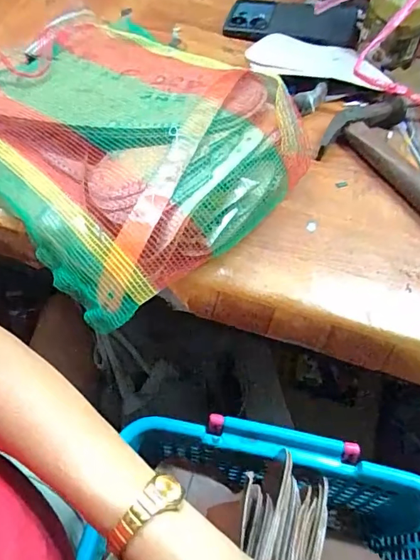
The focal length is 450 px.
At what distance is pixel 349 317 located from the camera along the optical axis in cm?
38.7

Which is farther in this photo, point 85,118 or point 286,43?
point 286,43

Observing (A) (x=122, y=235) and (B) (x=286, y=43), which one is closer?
(A) (x=122, y=235)

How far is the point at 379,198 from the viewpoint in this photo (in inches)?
17.72

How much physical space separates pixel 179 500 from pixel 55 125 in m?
0.359

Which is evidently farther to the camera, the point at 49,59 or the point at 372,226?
the point at 49,59

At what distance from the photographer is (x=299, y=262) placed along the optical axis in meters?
0.408

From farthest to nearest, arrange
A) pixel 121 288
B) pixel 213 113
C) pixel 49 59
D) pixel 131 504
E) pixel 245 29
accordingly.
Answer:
1. pixel 245 29
2. pixel 49 59
3. pixel 213 113
4. pixel 121 288
5. pixel 131 504

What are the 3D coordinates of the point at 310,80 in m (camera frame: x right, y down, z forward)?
(0.114, -0.226, 0.520)

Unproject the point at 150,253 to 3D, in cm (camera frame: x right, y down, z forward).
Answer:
(-4.8, -2.0, 35.7)

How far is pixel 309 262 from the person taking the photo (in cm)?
41.0

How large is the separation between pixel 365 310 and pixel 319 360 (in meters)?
0.414

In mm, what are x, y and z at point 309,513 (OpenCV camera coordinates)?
(75, 179, 343)

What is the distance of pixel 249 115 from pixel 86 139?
15.8 centimetres

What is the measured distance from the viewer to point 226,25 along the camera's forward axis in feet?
1.997

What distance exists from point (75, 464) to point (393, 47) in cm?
55.9

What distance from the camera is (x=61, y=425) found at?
0.935 feet

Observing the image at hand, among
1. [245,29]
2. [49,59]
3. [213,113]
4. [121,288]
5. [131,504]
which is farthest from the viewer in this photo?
[245,29]

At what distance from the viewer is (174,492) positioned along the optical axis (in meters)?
0.268

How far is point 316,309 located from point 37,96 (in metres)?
0.371

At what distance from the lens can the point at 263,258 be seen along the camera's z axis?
1.336 ft

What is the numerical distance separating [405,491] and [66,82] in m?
0.536

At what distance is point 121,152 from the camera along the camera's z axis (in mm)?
422
